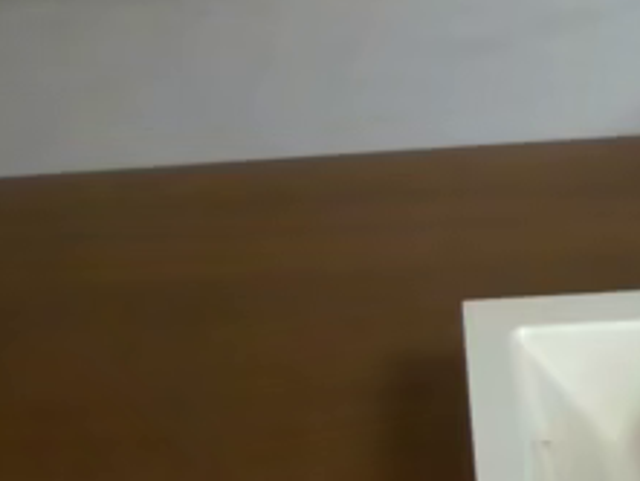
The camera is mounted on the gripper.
I want to know how far the surface at (580, 270) is from the surface at (85, 343). In m, please.

0.245 meters or so.

What distance separates the surface at (580, 270) from the camera? In m, please.

About 0.464 meters.

Is it the case that the surface at (149, 323) is closer to the camera than the surface at (450, 166)?

Yes

closest to cam between the surface at (534, 27) and the surface at (172, 470)?

The nearer one is the surface at (172, 470).

How far is the surface at (534, 27) from the surface at (149, 323)? In m, please.

About 0.293 meters, straight-line.

What depth does the camera see the surface at (39, 462) at? In m, please.

0.394 meters or so.

